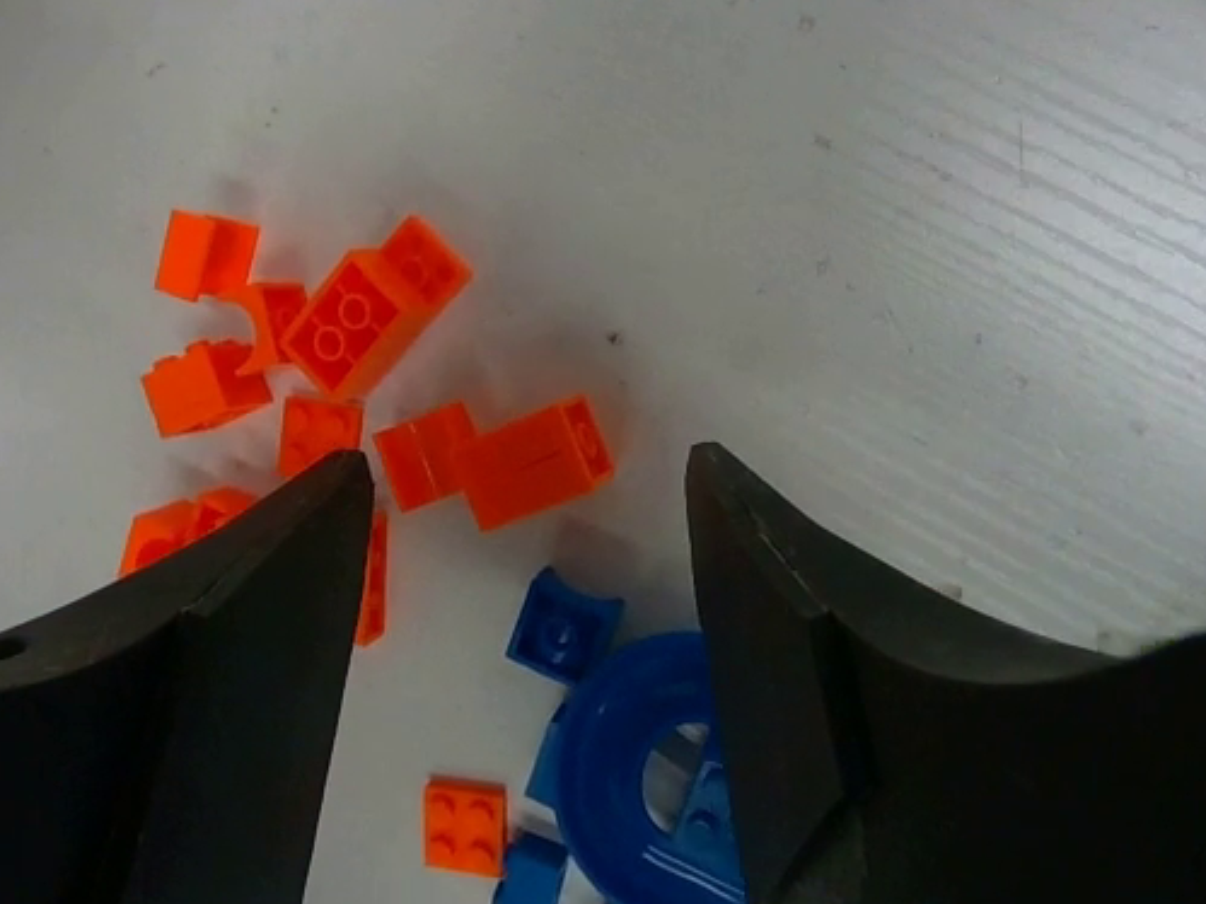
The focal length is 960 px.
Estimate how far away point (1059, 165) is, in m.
0.15
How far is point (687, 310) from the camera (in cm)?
16.8
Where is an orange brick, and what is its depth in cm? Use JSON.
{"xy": [322, 426], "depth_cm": 18.2}
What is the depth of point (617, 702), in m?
0.16
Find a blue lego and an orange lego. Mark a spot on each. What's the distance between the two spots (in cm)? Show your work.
Blue lego: at (564, 632), depth: about 16.9 cm
Orange lego: at (462, 813), depth: about 18.1 cm
Gap in the image plane: about 4.3 cm
Depth gap = 18.1 - 16.9 = 1.2 cm
Straight-line distance = sqrt(gap in the image plane^2 + depth gap^2) = sqrt(4.3^2 + 1.2^2) = 4.5 cm
